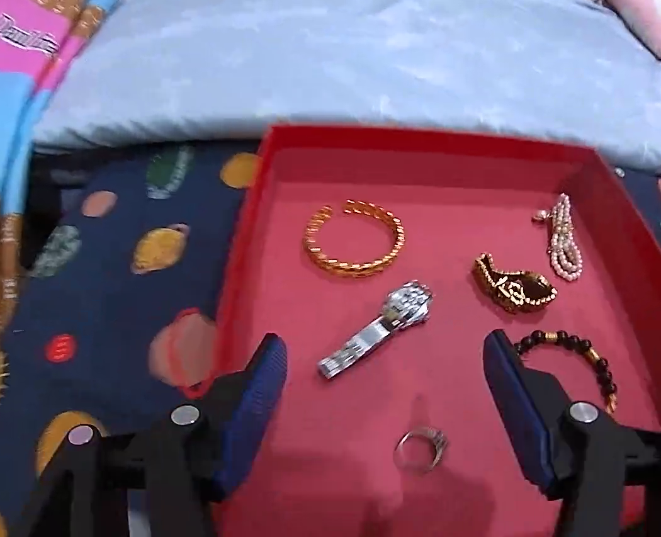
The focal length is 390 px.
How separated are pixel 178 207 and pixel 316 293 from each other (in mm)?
126

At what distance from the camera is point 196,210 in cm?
26.1

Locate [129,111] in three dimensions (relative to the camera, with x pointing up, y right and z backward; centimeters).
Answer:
(12.6, -17.5, -27.6)

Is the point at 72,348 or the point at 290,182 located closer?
the point at 72,348

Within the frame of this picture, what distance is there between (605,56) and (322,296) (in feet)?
2.02

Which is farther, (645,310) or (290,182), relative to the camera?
(290,182)

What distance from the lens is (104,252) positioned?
0.786ft

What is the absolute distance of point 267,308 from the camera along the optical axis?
0.693ft

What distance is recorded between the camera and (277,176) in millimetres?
261

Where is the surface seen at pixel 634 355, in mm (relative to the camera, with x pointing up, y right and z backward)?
(-60, 185, -182)

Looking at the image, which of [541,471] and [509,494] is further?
[509,494]

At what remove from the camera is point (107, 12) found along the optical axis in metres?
0.44

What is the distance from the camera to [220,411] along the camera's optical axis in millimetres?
82

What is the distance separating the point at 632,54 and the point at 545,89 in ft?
1.54

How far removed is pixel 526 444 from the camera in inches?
2.87

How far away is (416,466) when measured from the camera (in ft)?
0.53

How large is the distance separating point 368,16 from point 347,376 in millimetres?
441

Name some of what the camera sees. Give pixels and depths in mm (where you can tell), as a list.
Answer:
- dark bead bracelet (578, 361)
- silver watch (377, 330): 193 mm
- silver ring (420, 449)
- gold bangle (354, 238)
- pale blue quilt (358, 40): 358 mm
- pearl strand (563, 236)
